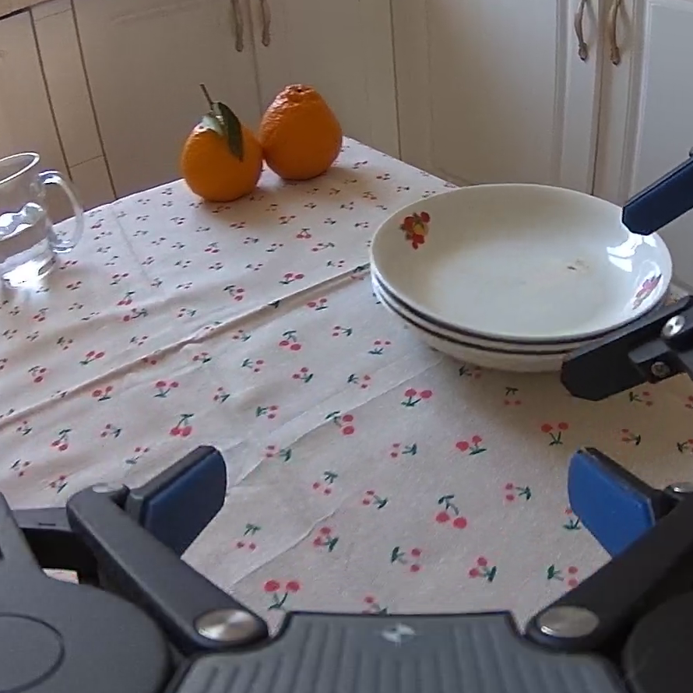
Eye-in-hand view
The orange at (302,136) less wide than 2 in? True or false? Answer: False
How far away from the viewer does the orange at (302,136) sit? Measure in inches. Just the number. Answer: 20.5
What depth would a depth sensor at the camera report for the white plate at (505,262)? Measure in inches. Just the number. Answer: 15.7
